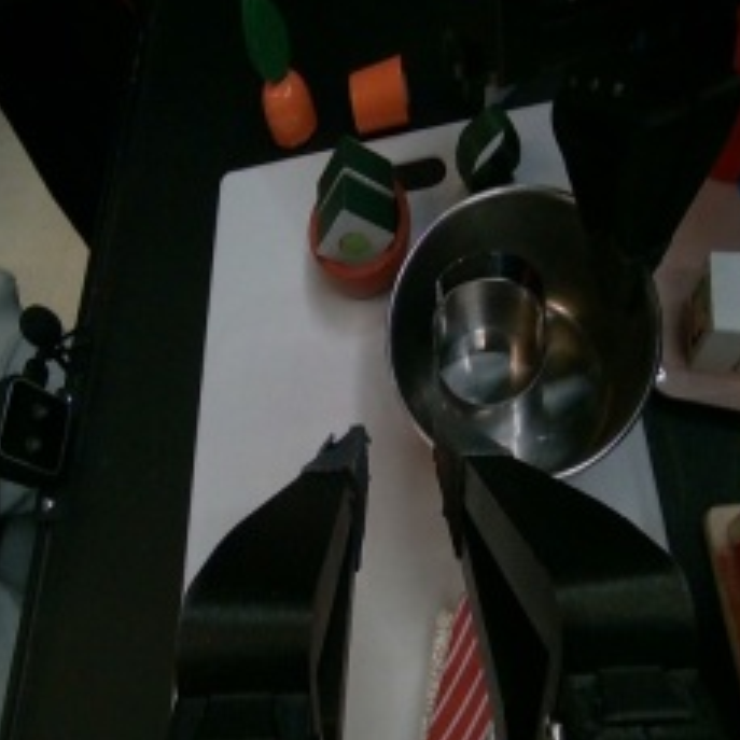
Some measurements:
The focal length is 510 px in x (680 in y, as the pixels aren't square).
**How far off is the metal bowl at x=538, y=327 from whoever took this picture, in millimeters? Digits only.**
289

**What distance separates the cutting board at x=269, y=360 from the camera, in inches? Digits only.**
14.2

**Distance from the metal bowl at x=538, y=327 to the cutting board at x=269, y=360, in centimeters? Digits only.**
18.3

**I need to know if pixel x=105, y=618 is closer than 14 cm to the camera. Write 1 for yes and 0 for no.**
0

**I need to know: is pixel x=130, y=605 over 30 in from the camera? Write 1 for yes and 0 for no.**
0

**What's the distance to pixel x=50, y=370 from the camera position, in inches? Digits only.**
15.7

